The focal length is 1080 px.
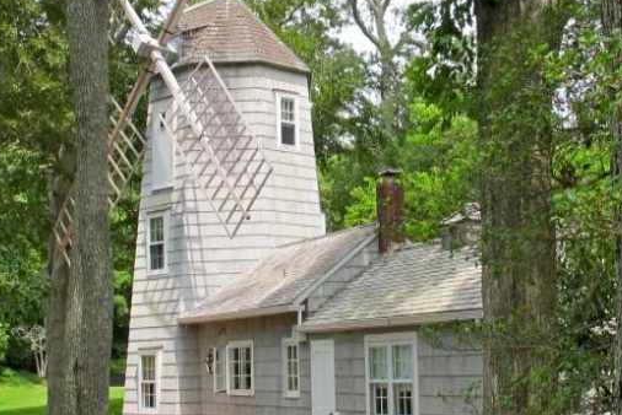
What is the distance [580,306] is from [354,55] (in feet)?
86.7

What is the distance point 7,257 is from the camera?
12.4 m

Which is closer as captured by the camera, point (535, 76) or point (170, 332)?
point (535, 76)

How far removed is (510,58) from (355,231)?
13.5m

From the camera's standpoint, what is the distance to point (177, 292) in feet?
77.6

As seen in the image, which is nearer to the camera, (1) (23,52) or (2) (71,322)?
(2) (71,322)

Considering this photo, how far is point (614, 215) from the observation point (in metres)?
4.27

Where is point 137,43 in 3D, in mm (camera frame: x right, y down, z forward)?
(-3910, -3690, 24147)

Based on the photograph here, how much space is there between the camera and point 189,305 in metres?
23.4

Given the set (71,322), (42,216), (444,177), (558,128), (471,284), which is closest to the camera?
(558,128)

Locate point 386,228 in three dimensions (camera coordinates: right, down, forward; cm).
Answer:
(72, 20, 1024)

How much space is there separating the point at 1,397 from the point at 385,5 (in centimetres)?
2679

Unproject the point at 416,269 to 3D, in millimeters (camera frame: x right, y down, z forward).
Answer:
(1850, 1091, 18980)

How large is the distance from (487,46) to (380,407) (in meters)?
9.81

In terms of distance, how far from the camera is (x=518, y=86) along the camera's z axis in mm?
8419

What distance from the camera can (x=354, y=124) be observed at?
109ft

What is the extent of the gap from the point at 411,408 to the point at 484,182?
29.0 ft

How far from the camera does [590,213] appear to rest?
3996 mm

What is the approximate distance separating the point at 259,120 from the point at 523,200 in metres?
14.9

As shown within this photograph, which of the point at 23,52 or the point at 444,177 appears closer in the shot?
the point at 444,177

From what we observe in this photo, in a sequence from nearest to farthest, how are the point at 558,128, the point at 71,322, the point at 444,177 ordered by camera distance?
the point at 558,128 < the point at 444,177 < the point at 71,322

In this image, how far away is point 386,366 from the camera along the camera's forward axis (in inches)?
698

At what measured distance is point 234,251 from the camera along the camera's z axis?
23.7 m
